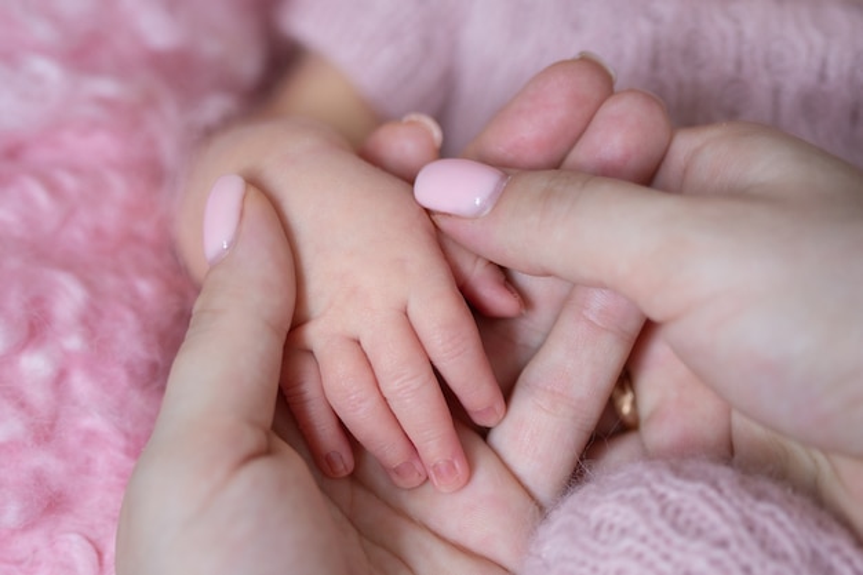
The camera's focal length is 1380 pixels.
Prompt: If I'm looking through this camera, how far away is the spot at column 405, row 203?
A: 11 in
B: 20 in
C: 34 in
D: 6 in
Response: A

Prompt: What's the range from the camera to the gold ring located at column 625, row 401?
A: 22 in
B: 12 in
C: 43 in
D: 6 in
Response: B

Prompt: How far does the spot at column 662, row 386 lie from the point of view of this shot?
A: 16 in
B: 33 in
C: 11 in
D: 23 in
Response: C

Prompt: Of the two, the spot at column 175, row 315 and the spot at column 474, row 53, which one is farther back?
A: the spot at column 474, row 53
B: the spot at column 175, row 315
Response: A

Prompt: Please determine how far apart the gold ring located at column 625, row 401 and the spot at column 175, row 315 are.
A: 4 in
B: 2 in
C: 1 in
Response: A

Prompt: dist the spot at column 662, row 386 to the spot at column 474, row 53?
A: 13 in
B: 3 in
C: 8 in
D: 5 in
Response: D

